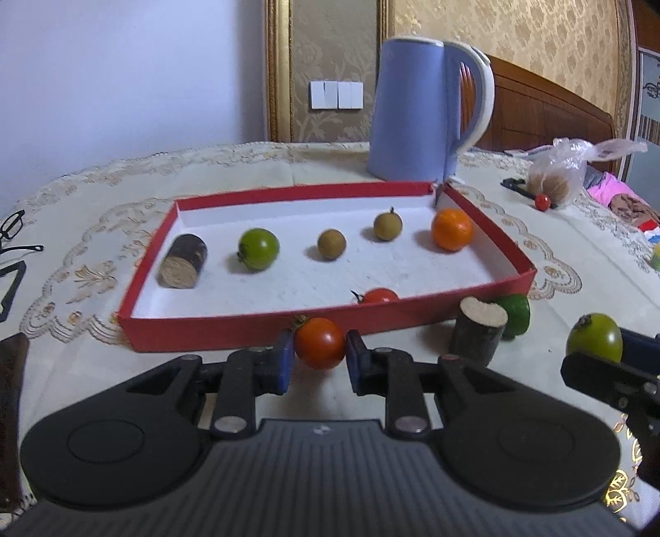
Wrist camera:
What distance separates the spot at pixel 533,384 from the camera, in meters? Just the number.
0.158
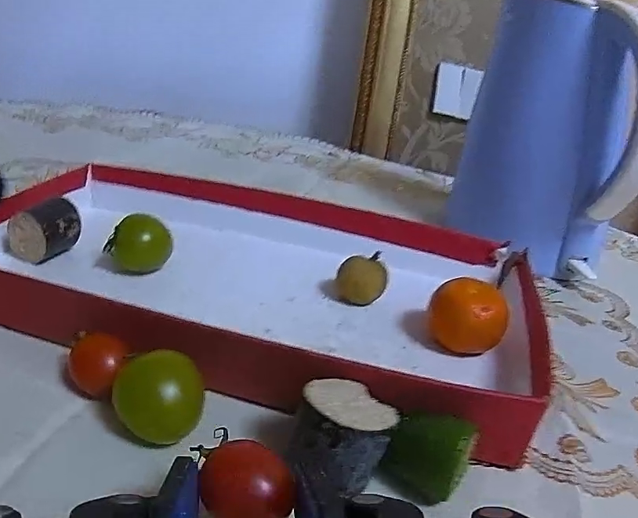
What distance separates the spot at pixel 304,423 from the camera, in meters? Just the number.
0.195
